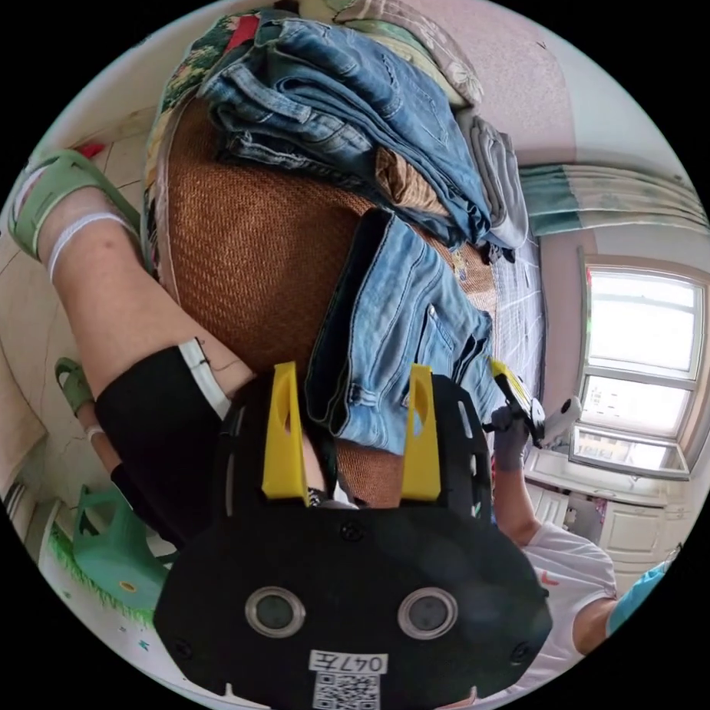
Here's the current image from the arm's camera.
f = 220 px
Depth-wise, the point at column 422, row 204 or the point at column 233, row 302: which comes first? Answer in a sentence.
The point at column 233, row 302 is closer.
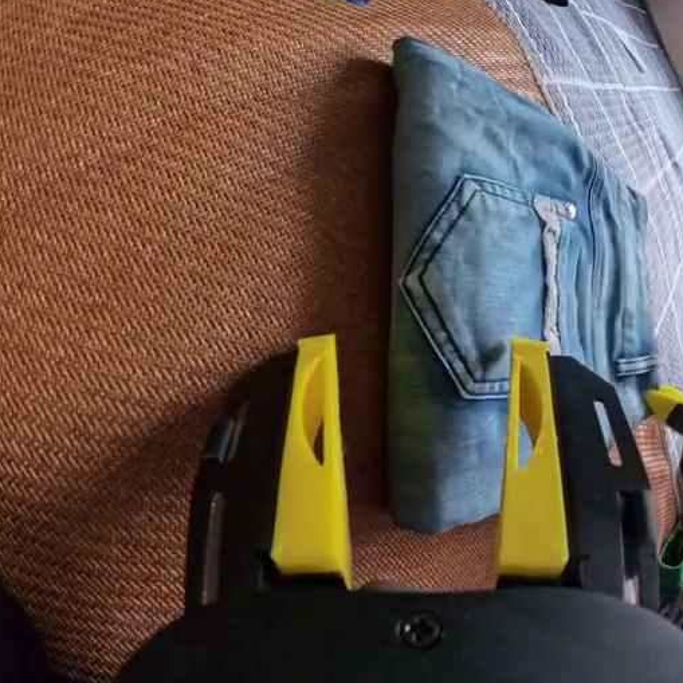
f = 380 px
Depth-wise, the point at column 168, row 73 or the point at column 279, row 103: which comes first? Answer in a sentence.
The point at column 168, row 73 is closer.
